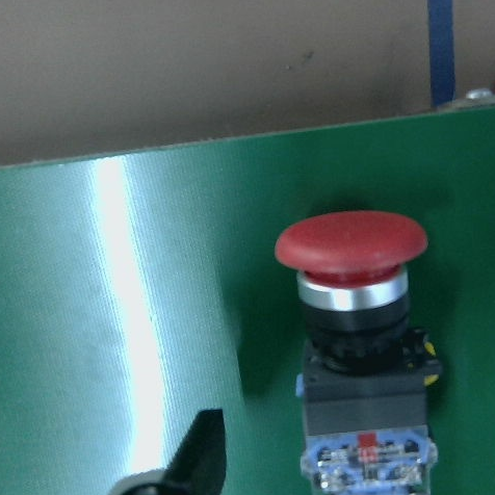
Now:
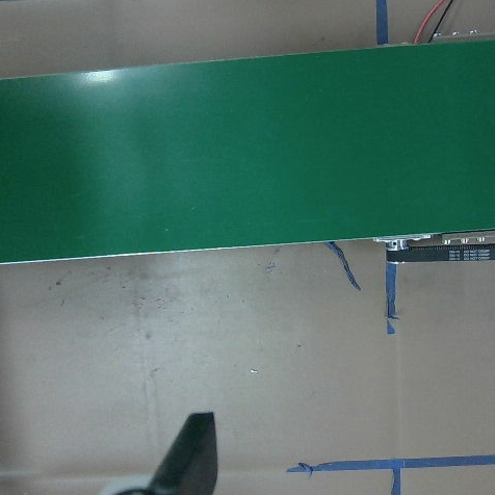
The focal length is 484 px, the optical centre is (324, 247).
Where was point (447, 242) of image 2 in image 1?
out of view
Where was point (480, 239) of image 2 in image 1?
out of view
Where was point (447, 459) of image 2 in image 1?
out of view
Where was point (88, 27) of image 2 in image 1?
out of view
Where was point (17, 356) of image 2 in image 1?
out of view
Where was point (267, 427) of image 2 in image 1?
out of view
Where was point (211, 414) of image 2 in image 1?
on the gripper
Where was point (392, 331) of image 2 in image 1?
out of view
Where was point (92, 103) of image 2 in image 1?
out of view
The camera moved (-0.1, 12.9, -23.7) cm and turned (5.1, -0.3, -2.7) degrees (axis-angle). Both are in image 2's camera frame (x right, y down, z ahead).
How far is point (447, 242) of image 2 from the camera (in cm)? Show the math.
Same point in image 1: out of view, so can't triangulate
Depth ≈ 40.2 cm
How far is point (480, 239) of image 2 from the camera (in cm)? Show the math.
Same point in image 1: out of view, so can't triangulate
Depth ≈ 39.9 cm
